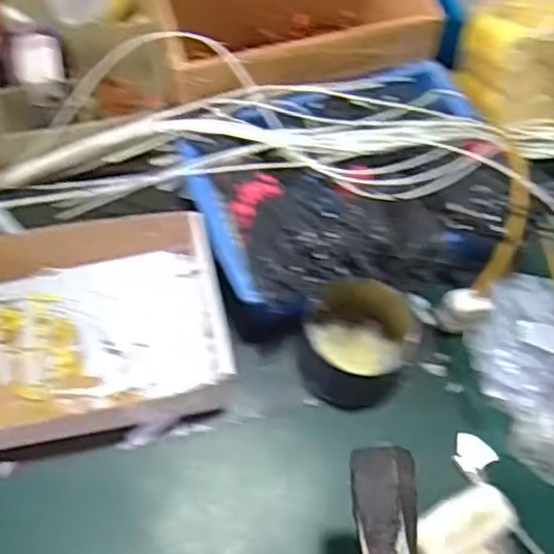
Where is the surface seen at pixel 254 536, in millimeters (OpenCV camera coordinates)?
(-19, 219, 616)

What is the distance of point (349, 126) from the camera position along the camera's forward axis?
2.227ft

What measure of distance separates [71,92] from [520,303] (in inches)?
19.29

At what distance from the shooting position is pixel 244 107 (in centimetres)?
68.0

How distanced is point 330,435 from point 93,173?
14.87 inches

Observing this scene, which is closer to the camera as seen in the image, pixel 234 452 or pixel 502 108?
pixel 234 452

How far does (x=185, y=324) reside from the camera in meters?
0.698

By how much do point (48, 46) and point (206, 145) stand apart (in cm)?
19.0

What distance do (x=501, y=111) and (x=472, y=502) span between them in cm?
41.4

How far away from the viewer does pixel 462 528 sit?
60.7cm

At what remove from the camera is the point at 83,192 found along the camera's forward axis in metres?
0.769

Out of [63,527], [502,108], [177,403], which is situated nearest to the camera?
[63,527]

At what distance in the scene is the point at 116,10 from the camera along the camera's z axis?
0.767 metres

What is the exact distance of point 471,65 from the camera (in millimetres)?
784

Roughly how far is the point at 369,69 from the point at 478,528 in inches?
18.21

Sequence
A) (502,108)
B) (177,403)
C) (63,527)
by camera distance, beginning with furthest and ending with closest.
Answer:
(502,108) > (177,403) > (63,527)

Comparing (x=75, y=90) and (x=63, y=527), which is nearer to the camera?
(x=63, y=527)

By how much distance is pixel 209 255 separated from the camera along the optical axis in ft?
2.224

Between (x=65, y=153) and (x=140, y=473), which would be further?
(x=65, y=153)

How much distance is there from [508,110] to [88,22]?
449 millimetres

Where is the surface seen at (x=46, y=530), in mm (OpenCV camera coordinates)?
(-196, 215, 614)

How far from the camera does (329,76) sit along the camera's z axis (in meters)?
0.765

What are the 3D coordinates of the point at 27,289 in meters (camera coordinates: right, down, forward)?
(-0.243, 0.012, 0.700)
